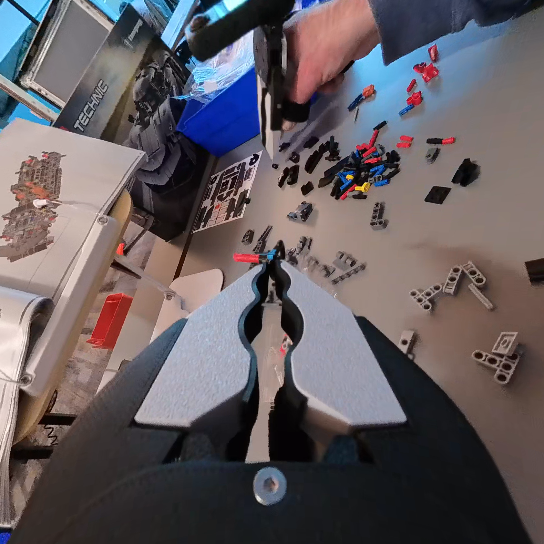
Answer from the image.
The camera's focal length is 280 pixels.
point 326,245 depth: 33.6 centimeters.
farther from viewpoint point 504,12 vs point 245,349: Point 504,12.
closer to viewer point 252,207 vs point 166,46: Point 252,207.
point 103,146 vs point 170,190 closest: Point 103,146.
